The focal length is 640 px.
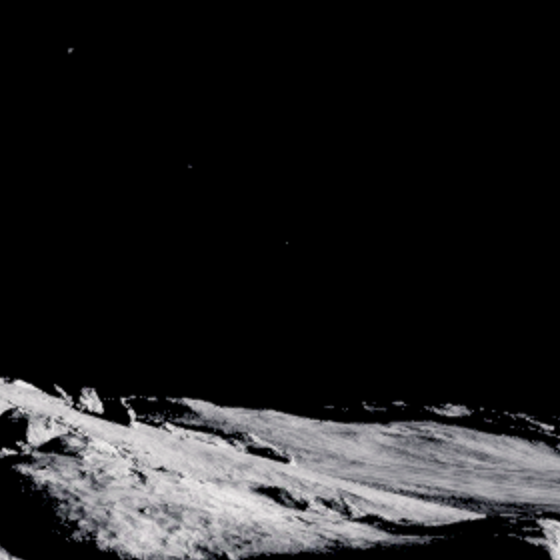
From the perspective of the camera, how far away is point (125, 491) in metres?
22.1

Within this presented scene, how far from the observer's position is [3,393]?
2091 inches

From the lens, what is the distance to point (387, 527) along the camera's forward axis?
2938 centimetres

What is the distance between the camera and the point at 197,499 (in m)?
24.1

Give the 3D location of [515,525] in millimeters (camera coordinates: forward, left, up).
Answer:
(21978, -8101, -8774)

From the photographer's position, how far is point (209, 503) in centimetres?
2396

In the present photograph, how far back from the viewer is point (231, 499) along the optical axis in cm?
2616

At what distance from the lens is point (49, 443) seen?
31.0 meters

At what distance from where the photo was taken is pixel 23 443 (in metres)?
29.9

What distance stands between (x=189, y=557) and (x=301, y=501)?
62.4 feet

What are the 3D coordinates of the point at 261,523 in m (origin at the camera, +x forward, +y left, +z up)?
(22.45, 0.76, -9.15)

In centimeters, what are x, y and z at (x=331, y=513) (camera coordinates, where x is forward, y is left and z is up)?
(3511, -279, -1359)

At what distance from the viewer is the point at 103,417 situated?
2573 inches
